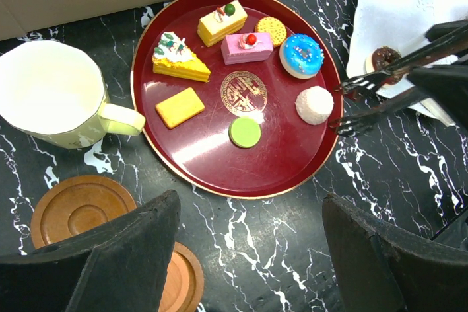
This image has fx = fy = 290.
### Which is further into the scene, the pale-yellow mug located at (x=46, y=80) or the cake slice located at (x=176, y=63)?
the cake slice

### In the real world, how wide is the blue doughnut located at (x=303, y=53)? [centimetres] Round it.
~7 centimetres

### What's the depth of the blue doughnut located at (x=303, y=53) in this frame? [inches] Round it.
~17 inches

